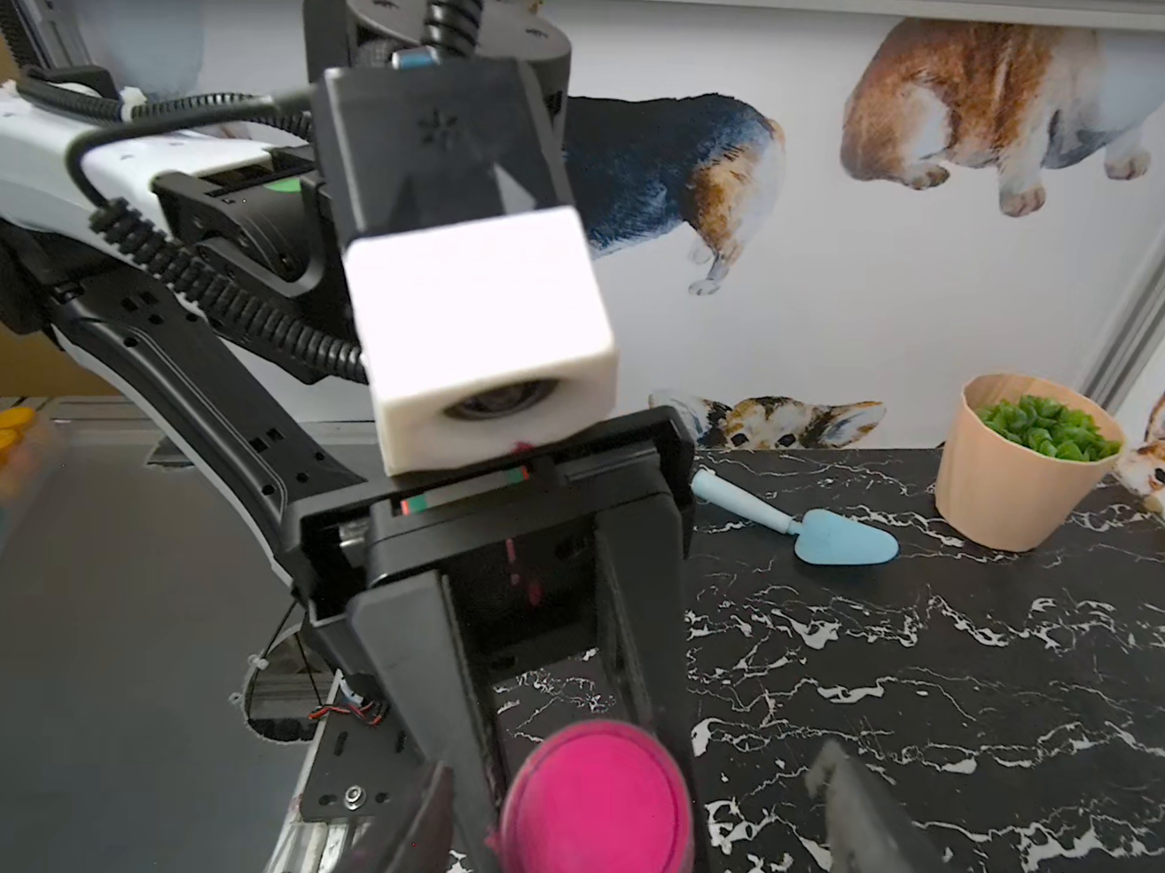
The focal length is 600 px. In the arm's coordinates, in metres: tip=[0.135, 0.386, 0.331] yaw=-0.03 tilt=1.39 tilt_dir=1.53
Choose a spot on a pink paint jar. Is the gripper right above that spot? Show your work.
Pink paint jar: at (592, 841)
Spot straight below the gripper: (645, 797)
Offset right in the image ≈ -0.008 m
Offset up in the image ≈ -0.005 m
Image right, in the arm's axes = (cos(yaw), sin(yaw)) = (cos(-0.03), sin(-0.03)) = (1.000, -0.030)
Image up, in the arm's axes = (-sin(yaw), cos(yaw)) = (0.030, 1.000)
Move = offset right · image right + offset up · image up = -0.008 · (1.000, -0.030) + (-0.005) · (0.030, 1.000) = (-0.008, -0.005) m
New position = tip + move = (0.135, 0.386) + (-0.008, -0.005) = (0.127, 0.381) m
Length of the move = √((-0.008)² + (-0.005)²) = 0.009 m
Lined up (within 0.02 m)? 0.009 < 0.02, so yes
